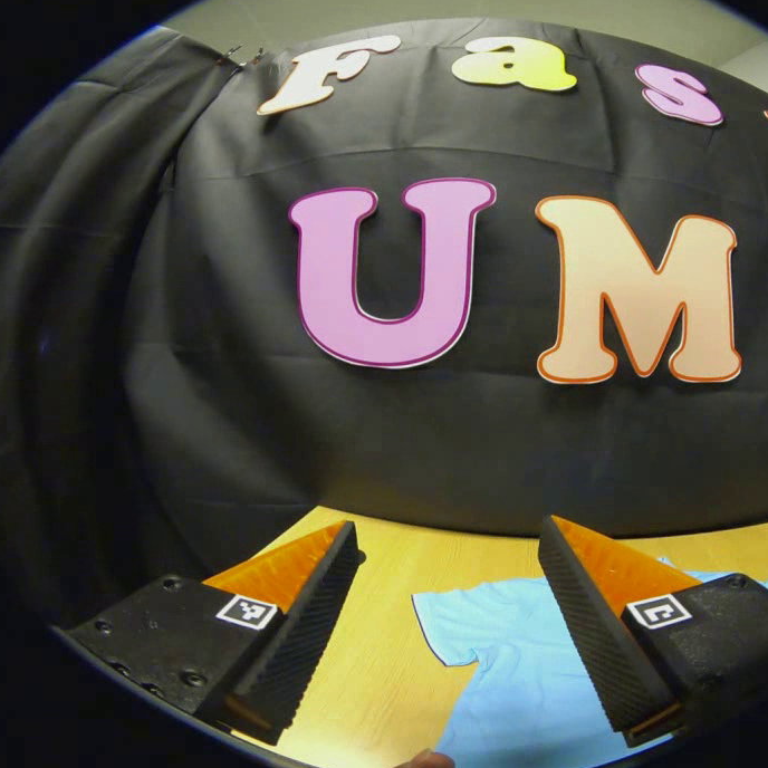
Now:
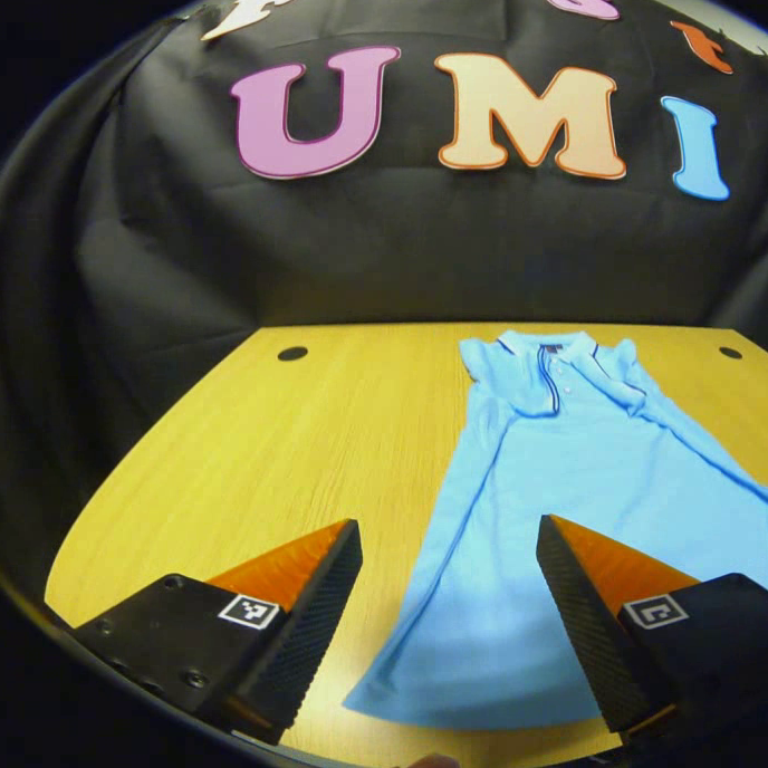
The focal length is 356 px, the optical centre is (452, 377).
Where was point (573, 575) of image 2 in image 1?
on the gripper
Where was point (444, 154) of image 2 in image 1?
[545, 363]
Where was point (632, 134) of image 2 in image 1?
[750, 311]
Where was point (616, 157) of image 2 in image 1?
[733, 351]
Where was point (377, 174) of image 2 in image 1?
[463, 378]
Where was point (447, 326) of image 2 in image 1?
[522, 544]
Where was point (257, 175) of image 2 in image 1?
[322, 351]
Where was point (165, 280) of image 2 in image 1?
[216, 437]
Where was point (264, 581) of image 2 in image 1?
on the gripper
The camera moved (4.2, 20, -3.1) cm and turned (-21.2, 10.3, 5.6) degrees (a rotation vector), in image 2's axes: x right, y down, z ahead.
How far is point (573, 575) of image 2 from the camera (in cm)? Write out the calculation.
Match in image 1: it moves with the camera, so can't triangulate
Depth ≈ 9.6 cm
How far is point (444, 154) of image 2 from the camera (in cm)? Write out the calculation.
Match in image 1: (545, 363)
Lens distortion: too large to triangulate
Depth ≈ 47.0 cm
